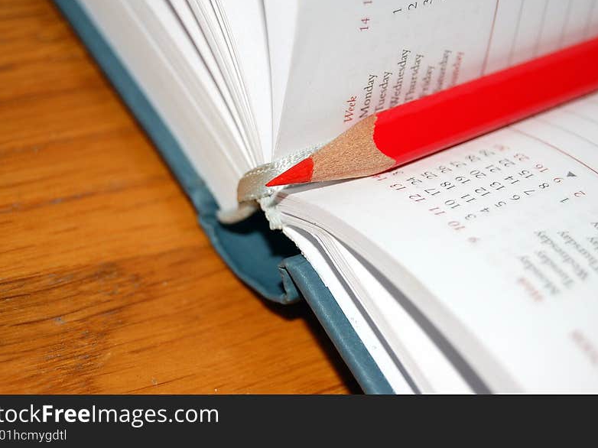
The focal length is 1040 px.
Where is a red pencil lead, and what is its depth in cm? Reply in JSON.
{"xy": [294, 174], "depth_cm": 12.8}
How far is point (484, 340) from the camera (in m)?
0.114
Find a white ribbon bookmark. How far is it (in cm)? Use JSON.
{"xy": [258, 185], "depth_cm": 13.4}
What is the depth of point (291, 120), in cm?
13.3
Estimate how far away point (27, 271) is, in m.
0.137
